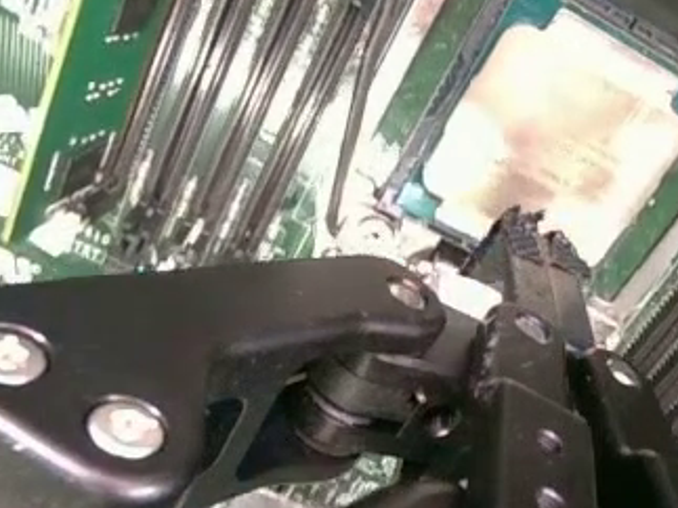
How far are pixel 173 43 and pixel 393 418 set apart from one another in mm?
92

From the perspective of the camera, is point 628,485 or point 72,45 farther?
point 72,45

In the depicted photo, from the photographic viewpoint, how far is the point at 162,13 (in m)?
0.161

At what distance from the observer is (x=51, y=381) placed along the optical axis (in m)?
0.073

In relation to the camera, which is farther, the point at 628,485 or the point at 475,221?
the point at 475,221

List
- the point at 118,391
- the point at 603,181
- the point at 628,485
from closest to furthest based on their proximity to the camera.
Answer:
the point at 118,391, the point at 628,485, the point at 603,181

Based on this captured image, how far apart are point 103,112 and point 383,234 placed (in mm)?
58

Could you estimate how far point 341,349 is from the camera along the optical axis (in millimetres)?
102

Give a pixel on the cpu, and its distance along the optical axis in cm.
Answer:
(578, 137), 16.0 cm

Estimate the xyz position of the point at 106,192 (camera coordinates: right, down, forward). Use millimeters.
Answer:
(-47, -12, 182)

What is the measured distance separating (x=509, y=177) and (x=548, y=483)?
95 mm

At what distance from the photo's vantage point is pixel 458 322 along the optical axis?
0.123 meters

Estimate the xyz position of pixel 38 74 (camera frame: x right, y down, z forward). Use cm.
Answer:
(-5.9, -3.5, 18.0)

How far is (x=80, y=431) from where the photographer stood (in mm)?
69

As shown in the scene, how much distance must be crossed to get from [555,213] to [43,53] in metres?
0.107

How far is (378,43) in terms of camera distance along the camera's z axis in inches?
6.47

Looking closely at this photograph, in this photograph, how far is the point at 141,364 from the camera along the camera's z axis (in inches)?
3.14

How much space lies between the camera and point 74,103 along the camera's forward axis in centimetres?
15.3
